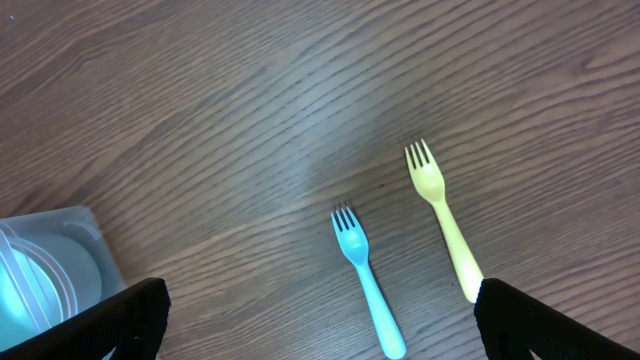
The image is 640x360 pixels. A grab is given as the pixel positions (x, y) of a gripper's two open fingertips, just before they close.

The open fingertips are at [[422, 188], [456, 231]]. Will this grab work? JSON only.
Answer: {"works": false, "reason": "too_narrow"}

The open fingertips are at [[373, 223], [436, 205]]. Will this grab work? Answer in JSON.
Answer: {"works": false, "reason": "finger_hits_object"}

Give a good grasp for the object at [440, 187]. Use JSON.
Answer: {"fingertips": [[427, 229], [464, 214]]}

